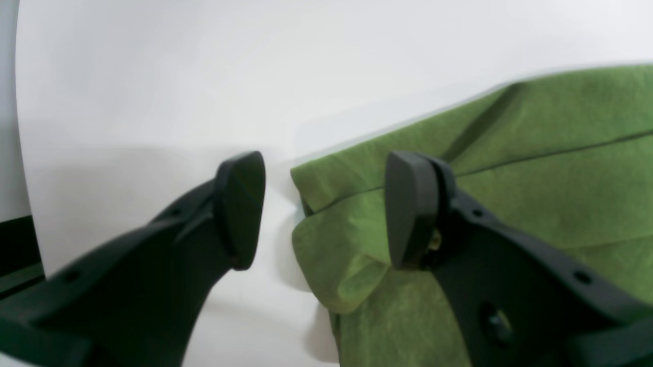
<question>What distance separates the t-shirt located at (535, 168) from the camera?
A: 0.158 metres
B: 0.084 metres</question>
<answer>A</answer>
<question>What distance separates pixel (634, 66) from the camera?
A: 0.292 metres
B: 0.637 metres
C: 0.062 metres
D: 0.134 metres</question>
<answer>D</answer>
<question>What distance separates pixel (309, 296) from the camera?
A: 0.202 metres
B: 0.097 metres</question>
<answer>A</answer>
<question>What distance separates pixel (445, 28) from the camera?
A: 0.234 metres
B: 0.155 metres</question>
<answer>B</answer>
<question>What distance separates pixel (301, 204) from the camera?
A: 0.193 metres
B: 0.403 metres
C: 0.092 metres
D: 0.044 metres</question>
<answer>A</answer>
